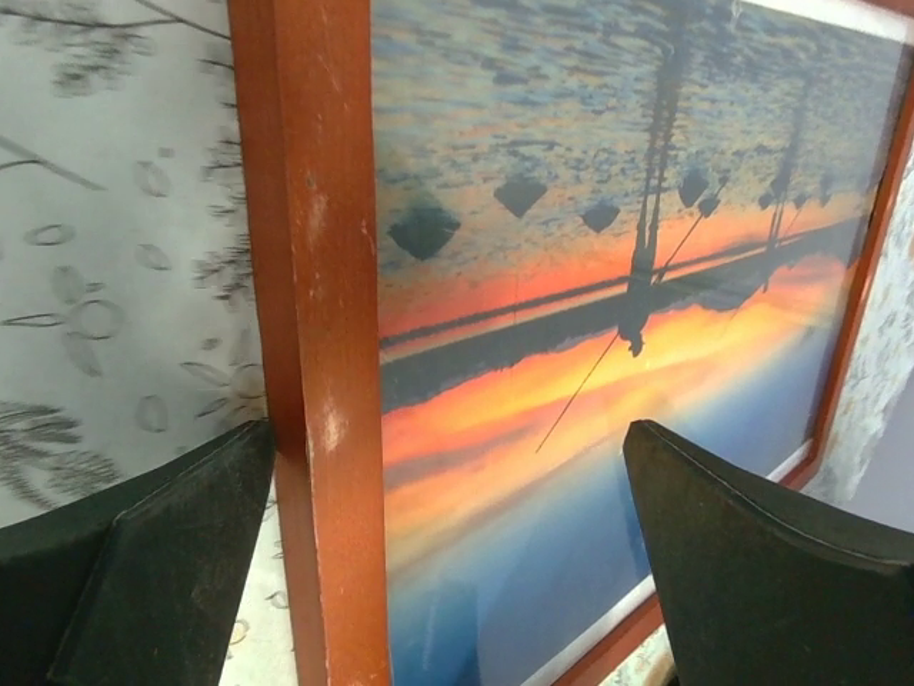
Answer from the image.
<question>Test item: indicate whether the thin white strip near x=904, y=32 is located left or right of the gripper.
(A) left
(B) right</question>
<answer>B</answer>
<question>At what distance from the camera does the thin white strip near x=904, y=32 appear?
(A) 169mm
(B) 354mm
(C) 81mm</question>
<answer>B</answer>
